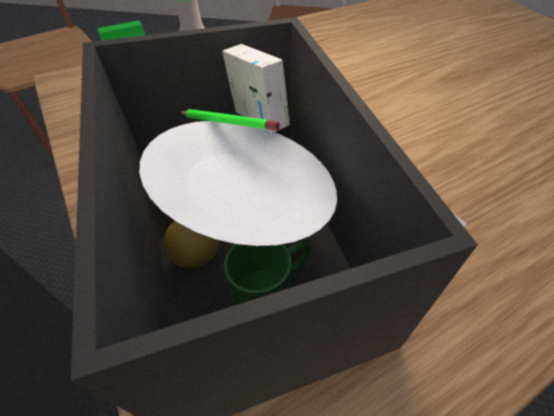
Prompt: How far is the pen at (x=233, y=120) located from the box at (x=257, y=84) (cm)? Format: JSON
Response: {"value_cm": 5.1}

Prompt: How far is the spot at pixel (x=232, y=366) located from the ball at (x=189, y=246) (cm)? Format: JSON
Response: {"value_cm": 19.7}

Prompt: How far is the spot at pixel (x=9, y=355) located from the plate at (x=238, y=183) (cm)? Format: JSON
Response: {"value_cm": 81.2}

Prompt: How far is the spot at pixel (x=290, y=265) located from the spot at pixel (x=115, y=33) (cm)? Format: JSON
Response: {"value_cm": 175.6}

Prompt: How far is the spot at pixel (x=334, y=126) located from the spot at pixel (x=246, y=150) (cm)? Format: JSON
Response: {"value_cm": 11.3}

